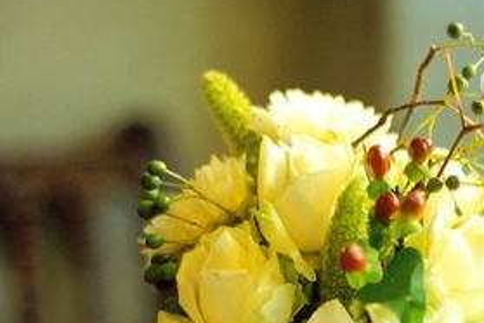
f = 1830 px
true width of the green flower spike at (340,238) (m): 0.019
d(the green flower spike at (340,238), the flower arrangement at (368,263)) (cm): 3.1
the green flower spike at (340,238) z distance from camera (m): 0.869
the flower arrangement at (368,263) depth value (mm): 843
